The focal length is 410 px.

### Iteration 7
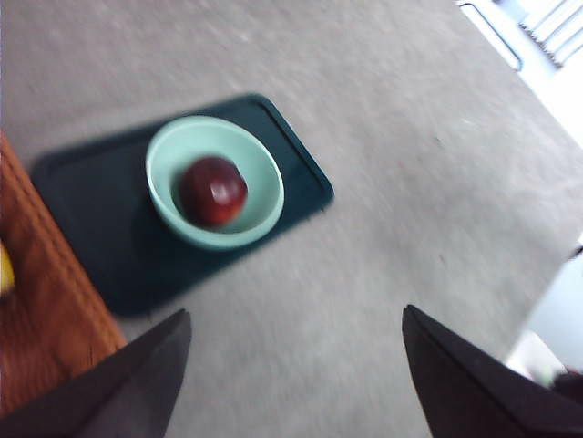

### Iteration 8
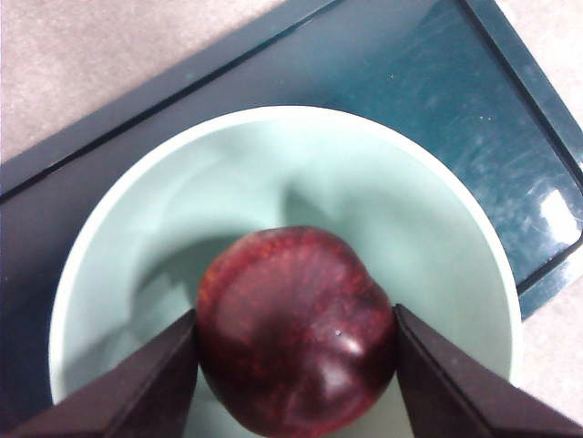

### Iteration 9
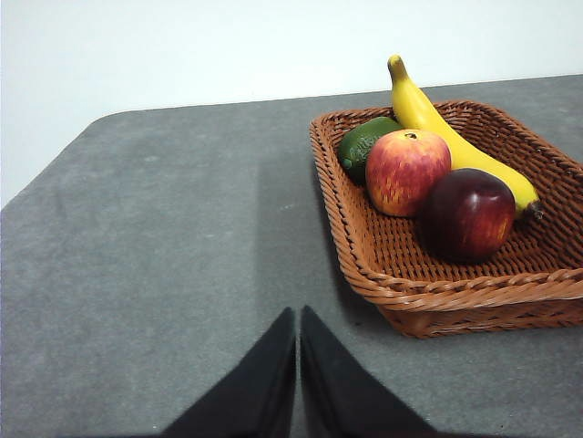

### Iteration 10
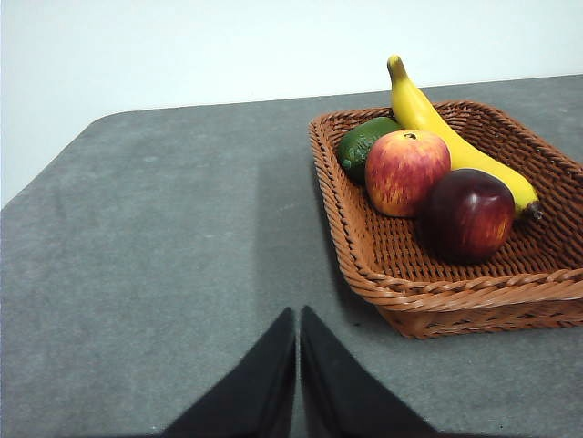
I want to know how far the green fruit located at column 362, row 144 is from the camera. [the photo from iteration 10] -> The green fruit located at column 362, row 144 is at a depth of 38.5 centimetres.
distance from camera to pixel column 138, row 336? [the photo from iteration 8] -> Measured from the camera, pixel column 138, row 336 is 13.0 centimetres away.
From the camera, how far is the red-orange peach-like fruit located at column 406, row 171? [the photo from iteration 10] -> The camera depth at the red-orange peach-like fruit located at column 406, row 171 is 32.1 centimetres.
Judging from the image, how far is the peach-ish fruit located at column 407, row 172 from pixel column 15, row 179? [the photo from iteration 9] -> Measured point to point, the peach-ish fruit located at column 407, row 172 and pixel column 15, row 179 are 72.0 centimetres apart.
